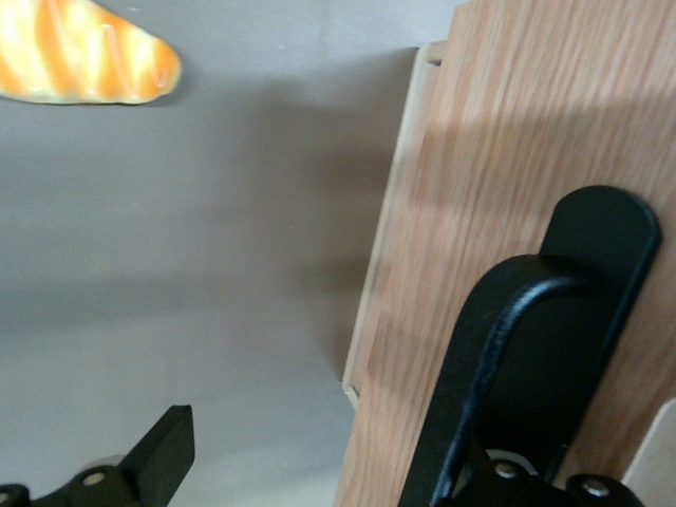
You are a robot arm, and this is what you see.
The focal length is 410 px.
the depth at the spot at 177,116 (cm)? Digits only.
29.1
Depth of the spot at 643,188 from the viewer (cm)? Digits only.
10.9
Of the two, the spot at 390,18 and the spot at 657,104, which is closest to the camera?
spot at 657,104
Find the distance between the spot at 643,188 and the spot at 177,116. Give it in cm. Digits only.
28.1
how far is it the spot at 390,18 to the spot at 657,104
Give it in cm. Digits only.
26.2
